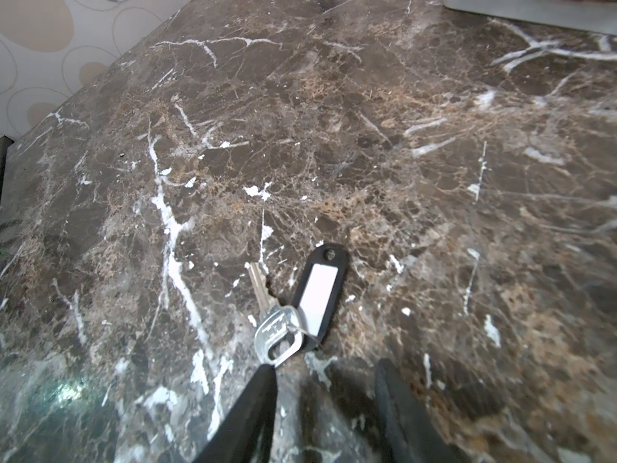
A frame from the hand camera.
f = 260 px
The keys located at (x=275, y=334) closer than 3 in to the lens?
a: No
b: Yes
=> a
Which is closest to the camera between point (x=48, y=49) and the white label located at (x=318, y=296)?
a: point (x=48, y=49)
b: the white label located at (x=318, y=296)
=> b
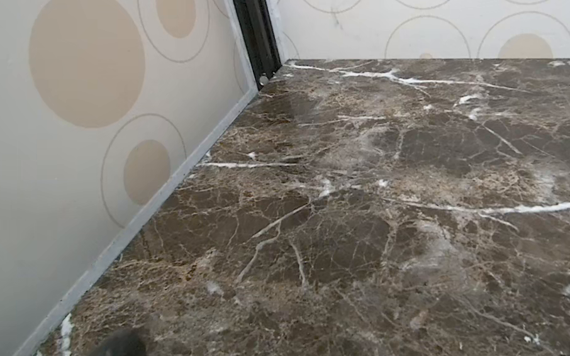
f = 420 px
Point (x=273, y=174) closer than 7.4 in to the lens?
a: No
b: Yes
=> a
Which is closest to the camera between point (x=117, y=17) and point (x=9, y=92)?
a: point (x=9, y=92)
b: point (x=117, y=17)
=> a
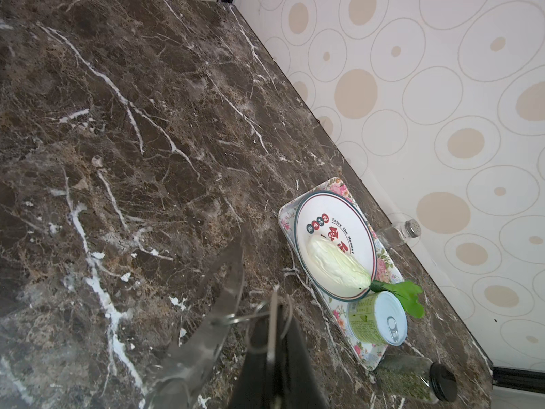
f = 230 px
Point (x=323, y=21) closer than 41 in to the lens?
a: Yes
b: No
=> a
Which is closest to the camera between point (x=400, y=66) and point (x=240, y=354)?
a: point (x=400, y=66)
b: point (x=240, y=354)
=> b
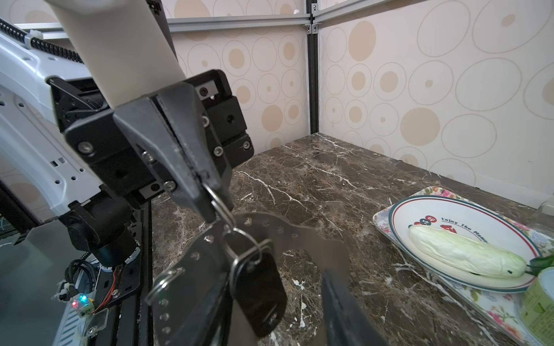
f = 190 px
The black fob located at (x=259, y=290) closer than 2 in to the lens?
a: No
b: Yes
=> a
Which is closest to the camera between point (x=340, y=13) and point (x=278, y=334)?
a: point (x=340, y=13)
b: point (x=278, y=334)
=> b
